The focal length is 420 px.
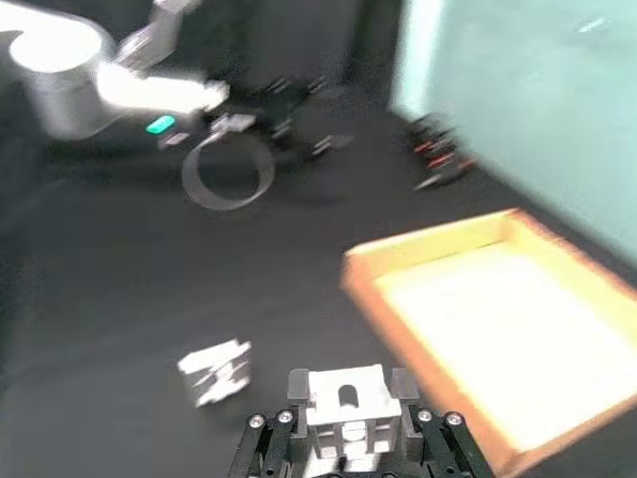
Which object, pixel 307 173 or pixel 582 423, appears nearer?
pixel 582 423

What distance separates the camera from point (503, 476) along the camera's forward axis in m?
0.253

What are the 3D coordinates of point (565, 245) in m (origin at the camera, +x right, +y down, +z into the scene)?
(0.283, 0.008, 0.479)

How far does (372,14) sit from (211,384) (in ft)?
3.058

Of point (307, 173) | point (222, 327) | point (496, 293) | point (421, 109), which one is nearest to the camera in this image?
point (222, 327)

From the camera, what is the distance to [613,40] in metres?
0.695

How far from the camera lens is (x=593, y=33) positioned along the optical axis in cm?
72.2

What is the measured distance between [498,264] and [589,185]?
480 mm

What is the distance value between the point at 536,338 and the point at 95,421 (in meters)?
0.343

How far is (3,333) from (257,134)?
27.1 cm

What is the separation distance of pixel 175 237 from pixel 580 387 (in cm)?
38.2

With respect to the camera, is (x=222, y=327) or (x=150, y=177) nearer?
(x=222, y=327)

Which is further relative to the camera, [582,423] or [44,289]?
[44,289]

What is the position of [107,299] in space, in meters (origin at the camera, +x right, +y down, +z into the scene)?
(-0.177, 0.051, 0.353)

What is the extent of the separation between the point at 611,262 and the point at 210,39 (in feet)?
2.614

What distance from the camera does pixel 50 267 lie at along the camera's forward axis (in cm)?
37.8

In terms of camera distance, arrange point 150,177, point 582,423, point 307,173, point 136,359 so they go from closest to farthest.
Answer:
point 582,423 < point 136,359 < point 150,177 < point 307,173

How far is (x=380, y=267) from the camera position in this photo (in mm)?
396

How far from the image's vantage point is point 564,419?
297 mm

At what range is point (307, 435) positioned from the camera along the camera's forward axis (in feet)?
0.435

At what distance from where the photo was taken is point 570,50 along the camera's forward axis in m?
0.764

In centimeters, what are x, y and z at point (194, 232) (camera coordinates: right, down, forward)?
(-12.9, -0.7, 43.9)

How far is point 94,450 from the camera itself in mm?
254
